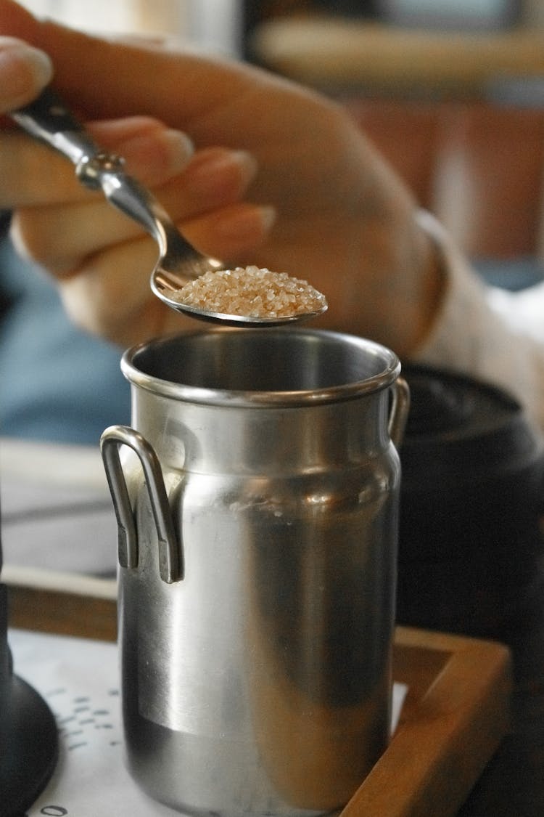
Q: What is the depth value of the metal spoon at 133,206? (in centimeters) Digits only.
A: 37.4
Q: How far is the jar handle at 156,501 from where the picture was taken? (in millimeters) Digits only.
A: 299
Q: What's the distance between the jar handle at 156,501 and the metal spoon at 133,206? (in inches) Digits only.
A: 4.0
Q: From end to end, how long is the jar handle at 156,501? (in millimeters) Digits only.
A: 32
